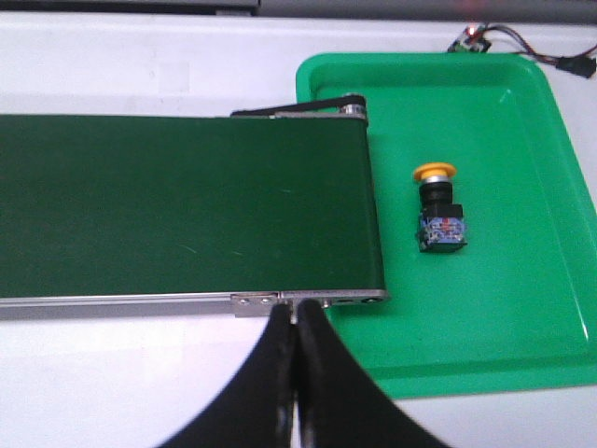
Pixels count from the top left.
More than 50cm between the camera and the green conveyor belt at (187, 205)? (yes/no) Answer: no
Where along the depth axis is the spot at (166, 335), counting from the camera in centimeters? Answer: approx. 37.0cm
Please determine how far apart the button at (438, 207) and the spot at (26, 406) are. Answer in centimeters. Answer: approx. 35.9cm
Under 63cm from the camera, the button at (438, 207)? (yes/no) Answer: yes
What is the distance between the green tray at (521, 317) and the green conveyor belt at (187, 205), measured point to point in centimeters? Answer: approx. 29.4cm
